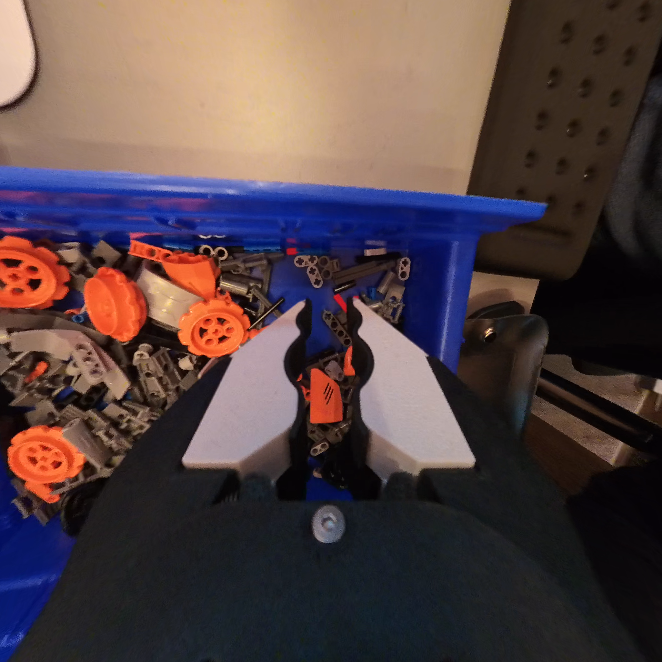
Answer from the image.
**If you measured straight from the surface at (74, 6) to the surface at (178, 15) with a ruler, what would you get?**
0.047 metres.

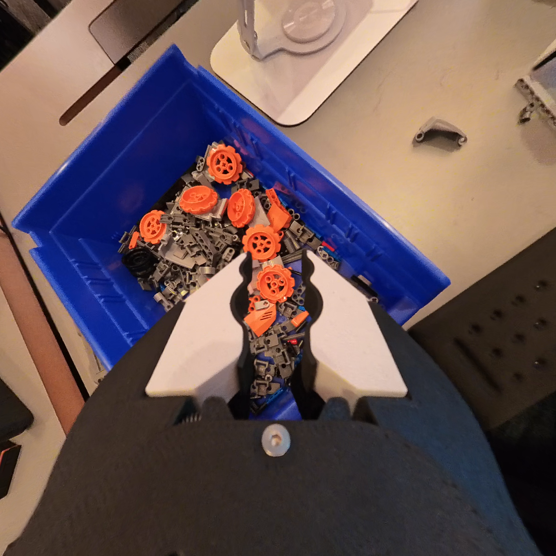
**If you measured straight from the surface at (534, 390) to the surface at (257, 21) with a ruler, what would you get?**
0.489 metres.

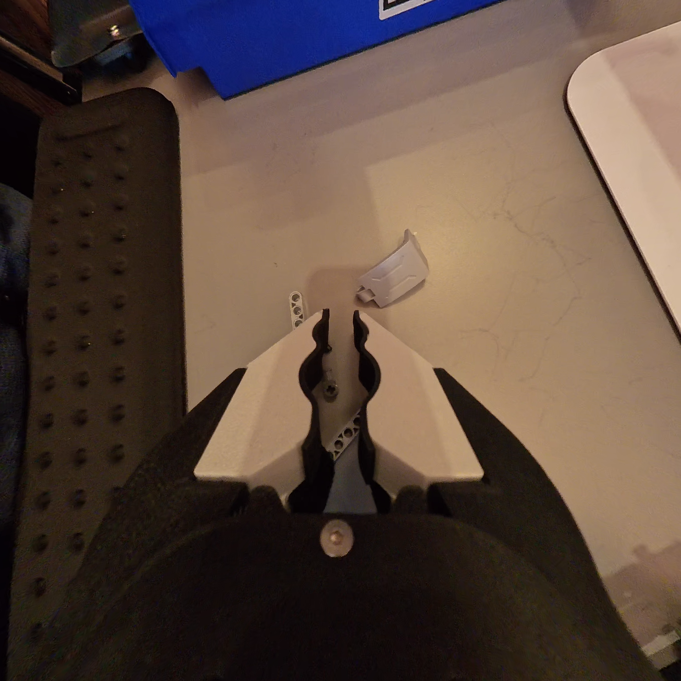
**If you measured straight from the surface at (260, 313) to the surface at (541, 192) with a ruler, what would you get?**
0.180 metres.

